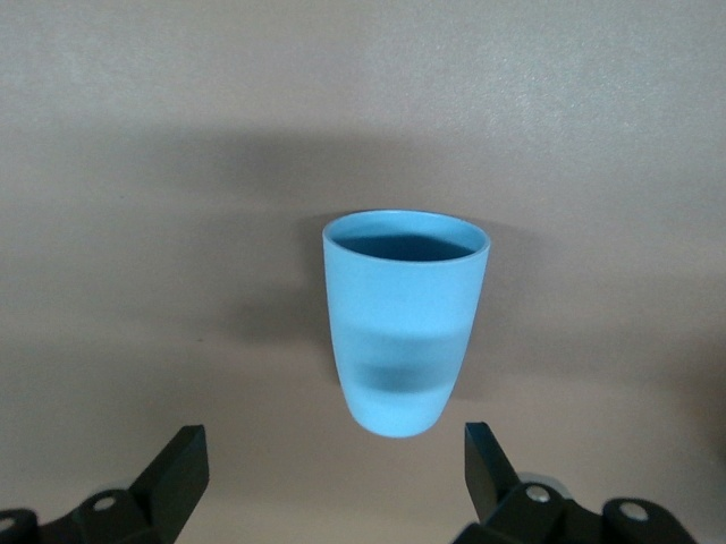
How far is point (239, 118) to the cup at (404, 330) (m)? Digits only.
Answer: 0.139
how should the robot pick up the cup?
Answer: grip the sides gently
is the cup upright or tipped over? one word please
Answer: upright
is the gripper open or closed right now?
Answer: it's open, with a wide gap between the two fingers.
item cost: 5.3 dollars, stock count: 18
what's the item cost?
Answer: the item cost is 5.3 dollars.
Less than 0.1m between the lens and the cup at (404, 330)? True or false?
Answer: false
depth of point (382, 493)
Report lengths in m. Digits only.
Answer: 0.304
